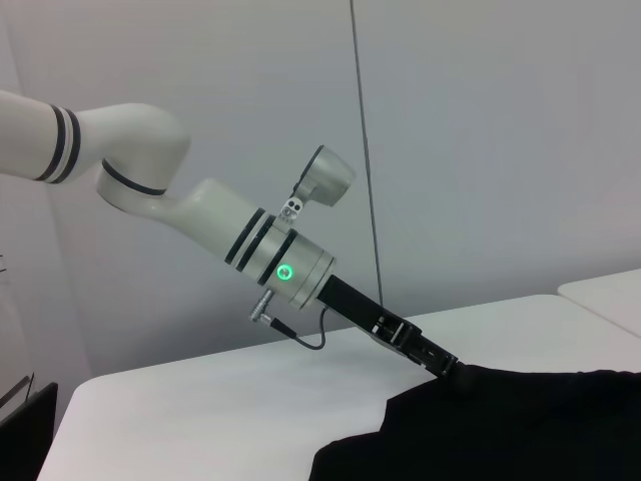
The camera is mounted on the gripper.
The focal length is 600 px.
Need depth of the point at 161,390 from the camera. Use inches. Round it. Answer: The depth is 26 in.
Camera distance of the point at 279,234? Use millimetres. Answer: Approximately 520 mm.
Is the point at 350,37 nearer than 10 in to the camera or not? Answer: no
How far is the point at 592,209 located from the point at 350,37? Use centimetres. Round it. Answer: My estimate is 41 cm.
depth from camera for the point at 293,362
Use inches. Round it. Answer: About 27 in from the camera.
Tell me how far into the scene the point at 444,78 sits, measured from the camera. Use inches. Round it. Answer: I'd say 31 in.
